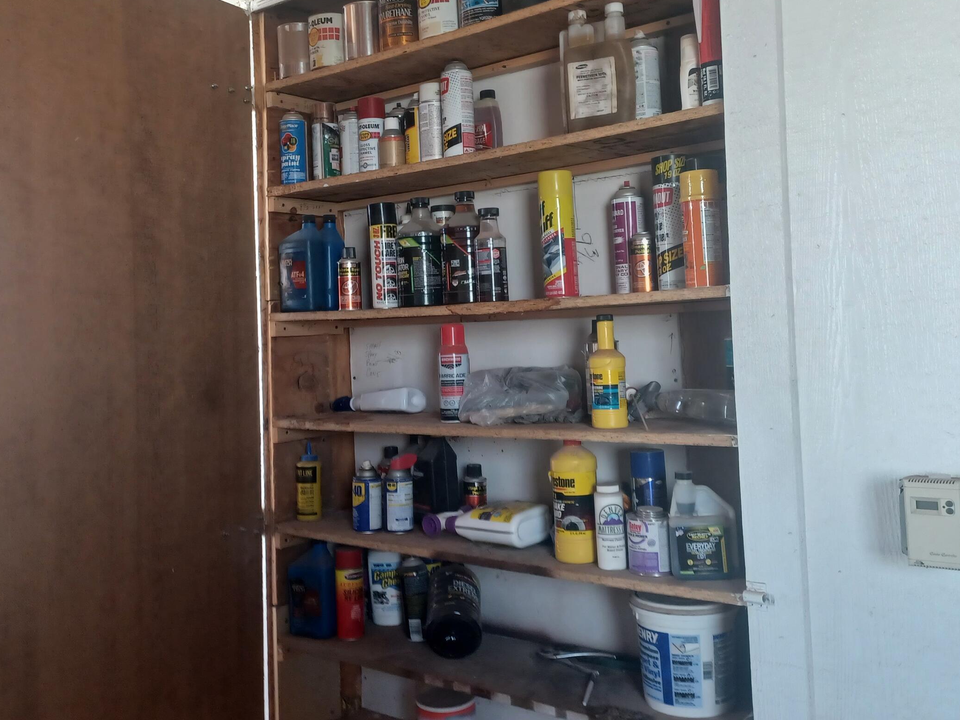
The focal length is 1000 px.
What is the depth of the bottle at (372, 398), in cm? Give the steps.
Edge pixels: (332, 401), (426, 403)
Actual span ≈ 24.4 cm
Span in pixels = √((426 - 332)² + (403 - 401)²) = 94 px
Distance from the camera = focal length × actual span / span in pixels = 1000 × 24.4 / 94 = 259.6 cm
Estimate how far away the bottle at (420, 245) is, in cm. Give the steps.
Edge pixels: (418, 196), (421, 306)
Actual span ≈ 23.5 cm
Span in pixels = √((421 - 418)² + (306 - 196)²) = 110 px
Distance from the camera = focal length × actual span / span in pixels = 1000 × 23.5 / 110 = 213.6 cm
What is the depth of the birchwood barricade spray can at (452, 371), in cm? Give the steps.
Edge pixels: (454, 322), (454, 421)
Actual span ≈ 20.9 cm
Span in pixels = 421 - 322 = 99 px
Distance from the camera = focal length × actual span / span in pixels = 1000 × 20.9 / 99 = 211.1 cm
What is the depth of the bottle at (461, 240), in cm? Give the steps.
Edge pixels: (462, 190), (462, 303)
Actual span ≈ 23.4 cm
Span in pixels = 303 - 190 = 113 px
Distance from the camera = focal length × actual span / span in pixels = 1000 × 23.4 / 113 = 207.1 cm
